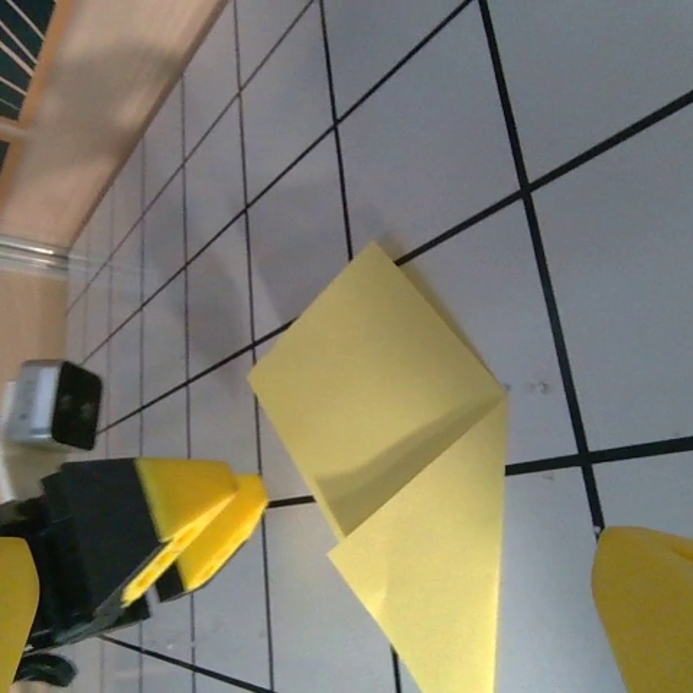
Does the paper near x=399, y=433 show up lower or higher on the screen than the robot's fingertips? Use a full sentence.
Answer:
In the 2D image, the paper near x=399, y=433 appears higher than the robot's fingertips.
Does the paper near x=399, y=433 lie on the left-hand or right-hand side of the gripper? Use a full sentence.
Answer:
Compared with the jaws, the paper near x=399, y=433 is off to the right.
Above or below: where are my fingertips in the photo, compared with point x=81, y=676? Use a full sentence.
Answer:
In the photo, the fingertips are above point x=81, y=676.
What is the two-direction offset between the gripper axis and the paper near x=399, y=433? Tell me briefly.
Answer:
You'd move 43 millimeters right and 72 millimeters down.
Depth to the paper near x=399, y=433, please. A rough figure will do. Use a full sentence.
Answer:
The camera sees the paper near x=399, y=433 at a depth of 252 millimeters.
